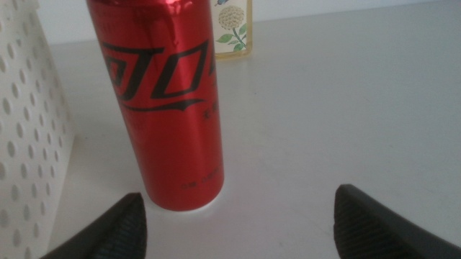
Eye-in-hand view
(1) Suppose the lens is sharp at the distance of the can at (169, 101). Is the tea bottle at (235, 28) blurry from being behind the focus or in front of the focus?
Solution: Behind the focus.
(2) If both were identical tools, which would look larger to this wrist camera, the can at (169, 101) or the tea bottle at (235, 28)?
Solution: The can.
